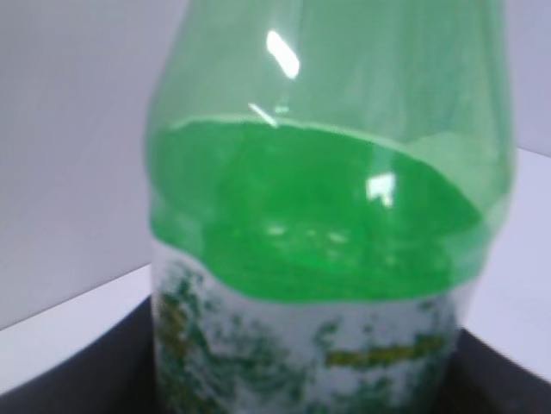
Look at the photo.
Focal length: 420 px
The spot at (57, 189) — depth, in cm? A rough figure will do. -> The spot at (57, 189) lies at roughly 22 centimeters from the camera.
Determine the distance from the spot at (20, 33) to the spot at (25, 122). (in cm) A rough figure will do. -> The spot at (20, 33) and the spot at (25, 122) sit about 4 centimeters from each other.
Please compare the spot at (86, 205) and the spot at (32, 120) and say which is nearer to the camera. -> In this photo, of the spot at (86, 205) and the spot at (32, 120), the one closer to the camera is the spot at (32, 120).
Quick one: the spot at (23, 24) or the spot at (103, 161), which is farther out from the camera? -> Seen from the camera, of the spot at (103, 161) and the spot at (23, 24) the further one is the spot at (103, 161).
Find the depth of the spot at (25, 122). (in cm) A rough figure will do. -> The range from the camera to the spot at (25, 122) is 20 centimeters.
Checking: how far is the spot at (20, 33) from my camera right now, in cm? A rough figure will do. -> The distance from the camera to the spot at (20, 33) comes out to 18 centimeters.
